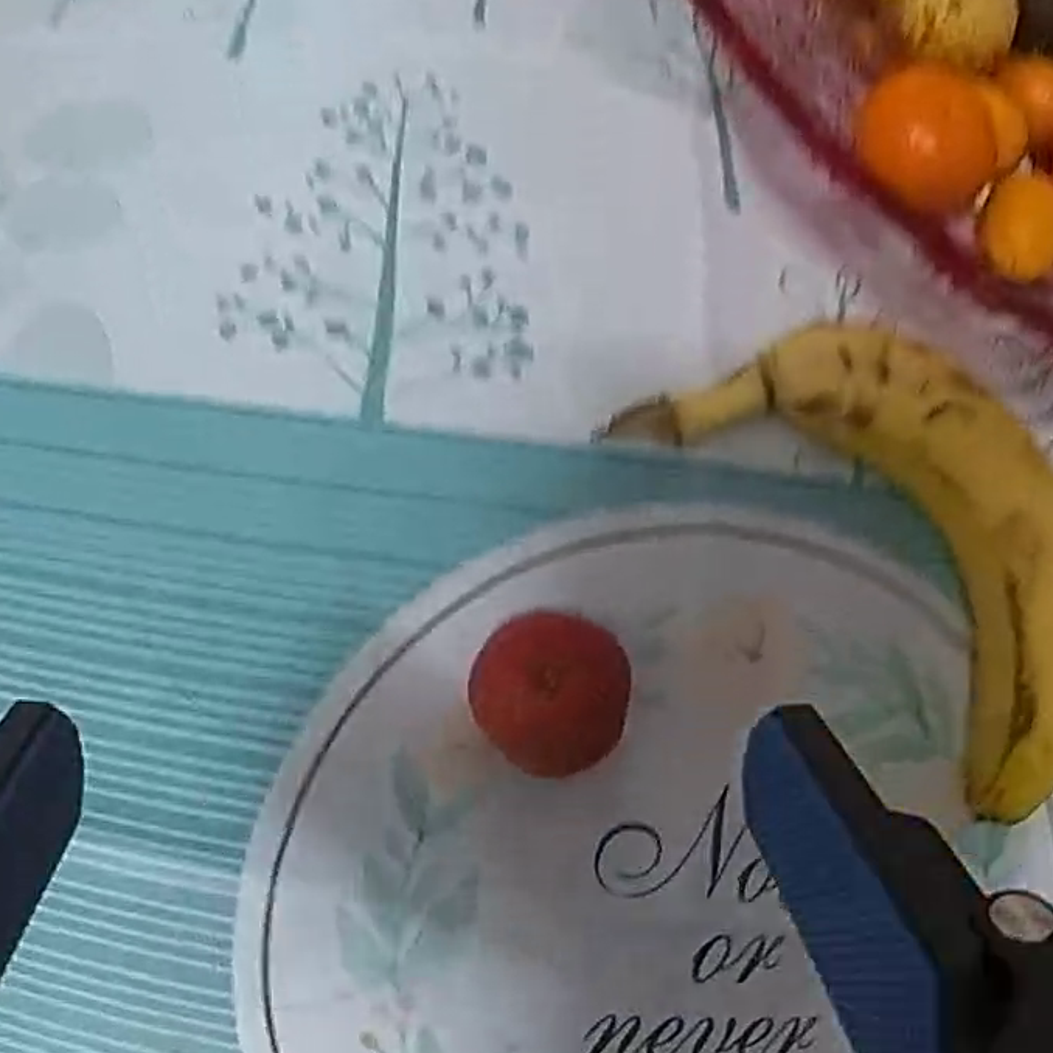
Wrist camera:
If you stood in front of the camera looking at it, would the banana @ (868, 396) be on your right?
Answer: no
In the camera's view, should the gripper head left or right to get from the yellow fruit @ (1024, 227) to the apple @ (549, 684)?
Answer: left
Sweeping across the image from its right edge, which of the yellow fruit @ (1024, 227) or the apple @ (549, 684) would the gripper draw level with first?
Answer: the yellow fruit
